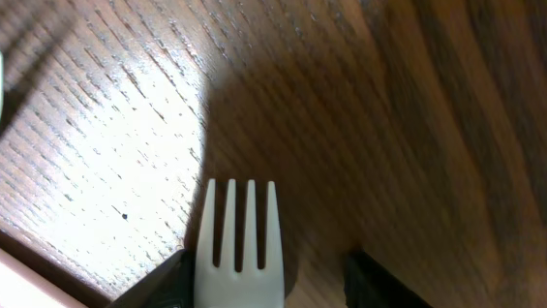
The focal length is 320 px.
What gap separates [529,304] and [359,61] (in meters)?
0.100

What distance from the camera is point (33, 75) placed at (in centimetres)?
7.2

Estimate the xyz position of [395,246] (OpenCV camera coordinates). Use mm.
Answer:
(36, 27, 92)

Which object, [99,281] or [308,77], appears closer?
[308,77]

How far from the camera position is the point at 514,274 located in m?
0.097

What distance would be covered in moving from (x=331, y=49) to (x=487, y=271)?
8.4 centimetres

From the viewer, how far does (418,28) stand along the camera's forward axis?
6.7 cm

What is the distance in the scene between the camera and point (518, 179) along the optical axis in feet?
0.274

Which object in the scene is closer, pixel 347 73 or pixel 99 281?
pixel 347 73

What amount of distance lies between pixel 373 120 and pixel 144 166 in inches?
2.32

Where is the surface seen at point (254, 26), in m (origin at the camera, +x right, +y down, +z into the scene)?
(-0.004, -0.027, 0.068)

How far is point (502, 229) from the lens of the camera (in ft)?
0.295

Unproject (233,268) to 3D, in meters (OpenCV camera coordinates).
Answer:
(-0.011, 0.031, 0.084)

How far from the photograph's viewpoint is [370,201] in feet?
0.281

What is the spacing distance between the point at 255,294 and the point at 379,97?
0.061 meters

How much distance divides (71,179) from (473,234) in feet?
0.374

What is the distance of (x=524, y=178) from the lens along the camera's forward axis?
0.273 feet

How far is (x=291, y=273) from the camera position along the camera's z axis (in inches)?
3.83

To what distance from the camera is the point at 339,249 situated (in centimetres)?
9.3
